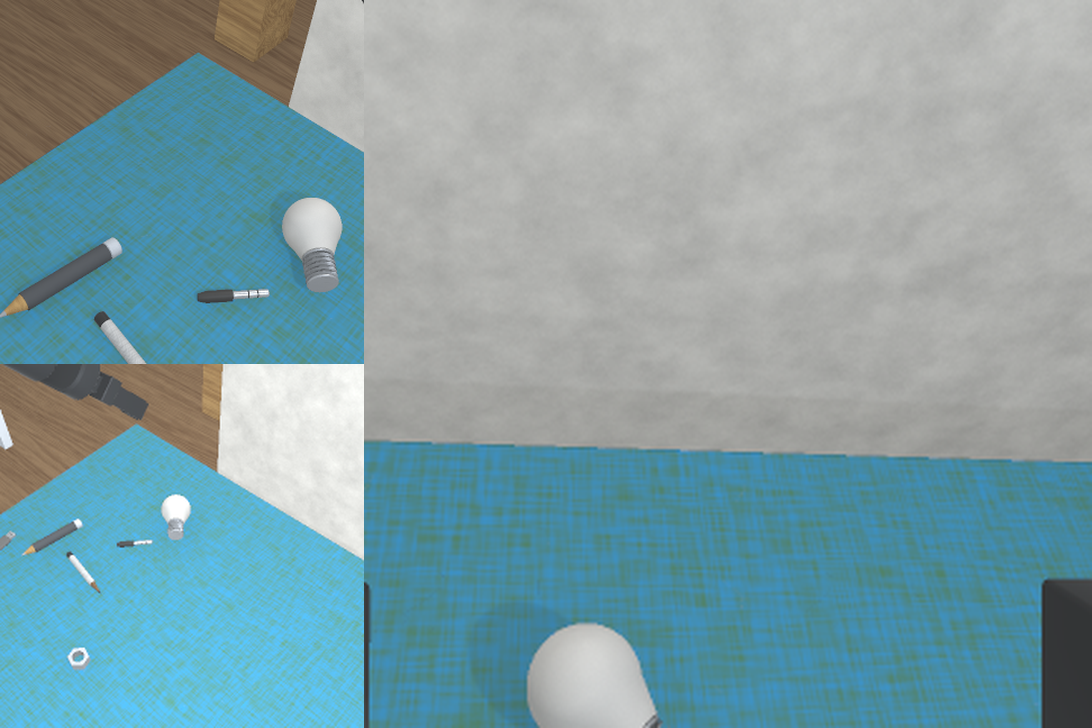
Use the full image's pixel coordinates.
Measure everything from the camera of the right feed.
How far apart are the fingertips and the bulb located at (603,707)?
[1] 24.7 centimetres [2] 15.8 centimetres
1
